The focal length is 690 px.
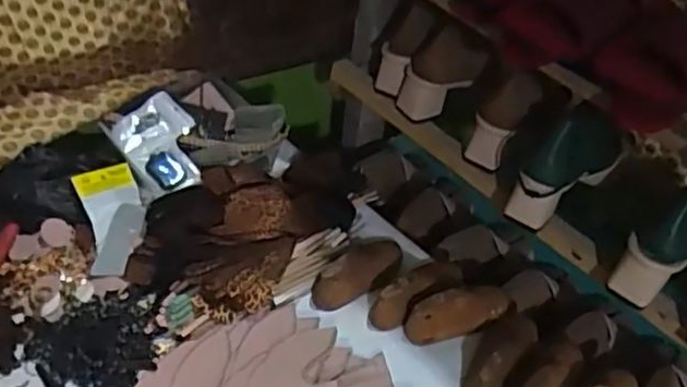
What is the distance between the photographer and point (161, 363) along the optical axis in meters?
0.716

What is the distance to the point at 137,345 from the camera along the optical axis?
0.740m

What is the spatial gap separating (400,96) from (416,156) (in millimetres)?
372

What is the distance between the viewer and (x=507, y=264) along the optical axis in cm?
102.6

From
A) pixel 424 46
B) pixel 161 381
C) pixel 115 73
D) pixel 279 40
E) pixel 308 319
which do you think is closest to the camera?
pixel 161 381

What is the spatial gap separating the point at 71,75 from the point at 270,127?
0.304 meters

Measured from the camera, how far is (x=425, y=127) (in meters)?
0.930

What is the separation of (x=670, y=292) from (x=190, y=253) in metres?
0.528

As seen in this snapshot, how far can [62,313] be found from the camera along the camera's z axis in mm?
760

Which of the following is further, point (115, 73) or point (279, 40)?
point (279, 40)

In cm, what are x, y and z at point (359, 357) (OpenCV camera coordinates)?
(1.7, 18.2, 77.2)

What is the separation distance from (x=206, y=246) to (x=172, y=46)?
0.412m

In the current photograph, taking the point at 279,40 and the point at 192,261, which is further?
the point at 279,40

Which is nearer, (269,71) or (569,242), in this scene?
(569,242)

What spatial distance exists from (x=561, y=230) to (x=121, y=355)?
1.675ft

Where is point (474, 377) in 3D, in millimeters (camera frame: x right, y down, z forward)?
(136, 192, 726)

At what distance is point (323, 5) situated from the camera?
3.800ft

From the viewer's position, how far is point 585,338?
885mm

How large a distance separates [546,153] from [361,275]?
0.258 m

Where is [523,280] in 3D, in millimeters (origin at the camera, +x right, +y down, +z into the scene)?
(238, 115, 922)

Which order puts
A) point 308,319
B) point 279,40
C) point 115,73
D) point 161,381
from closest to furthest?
point 161,381
point 308,319
point 115,73
point 279,40

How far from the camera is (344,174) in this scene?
1.018 metres

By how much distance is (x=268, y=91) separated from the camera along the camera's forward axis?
1259 mm
